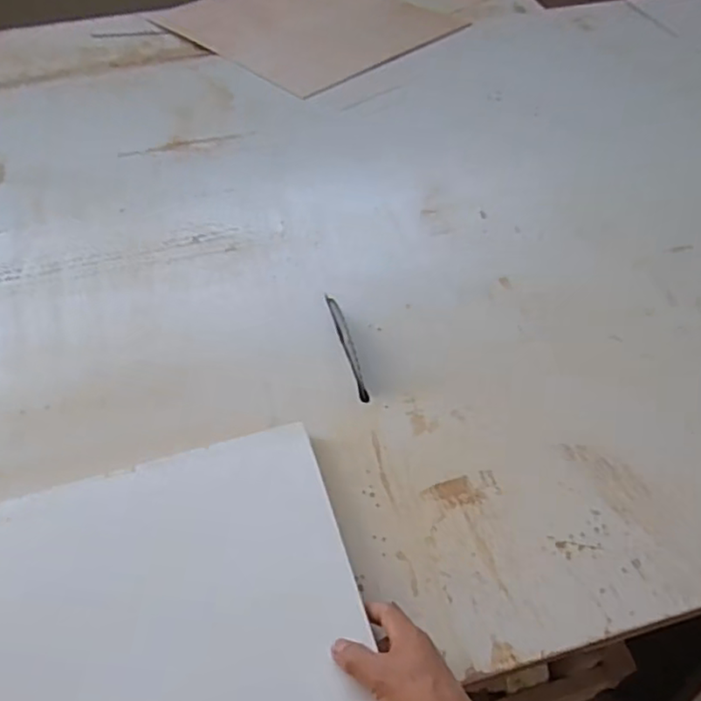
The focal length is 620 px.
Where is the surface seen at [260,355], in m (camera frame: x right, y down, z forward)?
(-0.108, 0.006, 0.741)

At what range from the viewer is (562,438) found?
645mm

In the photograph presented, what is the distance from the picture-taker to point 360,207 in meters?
0.922

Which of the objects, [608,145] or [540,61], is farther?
[540,61]

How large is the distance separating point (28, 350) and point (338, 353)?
37.4 centimetres

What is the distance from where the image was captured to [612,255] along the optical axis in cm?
82.2

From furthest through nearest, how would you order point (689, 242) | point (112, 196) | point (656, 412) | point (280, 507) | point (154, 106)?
point (154, 106) → point (112, 196) → point (689, 242) → point (656, 412) → point (280, 507)

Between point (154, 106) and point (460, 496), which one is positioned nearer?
point (460, 496)

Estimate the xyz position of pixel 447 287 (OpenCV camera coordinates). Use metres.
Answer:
(0.125, -0.081, 0.801)

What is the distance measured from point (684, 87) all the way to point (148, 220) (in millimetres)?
928

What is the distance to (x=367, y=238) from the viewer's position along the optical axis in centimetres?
86.9

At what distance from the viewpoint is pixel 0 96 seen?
3.799ft

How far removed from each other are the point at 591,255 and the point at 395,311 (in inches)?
10.97

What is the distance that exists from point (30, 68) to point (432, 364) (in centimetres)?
109.5

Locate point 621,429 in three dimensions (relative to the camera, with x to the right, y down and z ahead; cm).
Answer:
(28.4, 8.2, 64.8)

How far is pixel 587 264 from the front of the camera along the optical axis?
31.98 inches

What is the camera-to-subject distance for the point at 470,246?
85.1 centimetres

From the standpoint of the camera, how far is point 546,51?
3.883ft

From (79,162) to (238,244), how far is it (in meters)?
0.358

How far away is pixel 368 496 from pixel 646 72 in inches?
37.80

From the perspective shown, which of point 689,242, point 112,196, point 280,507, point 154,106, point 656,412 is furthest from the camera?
point 154,106

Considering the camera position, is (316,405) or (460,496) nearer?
(460,496)

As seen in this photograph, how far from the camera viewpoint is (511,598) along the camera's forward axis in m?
0.545
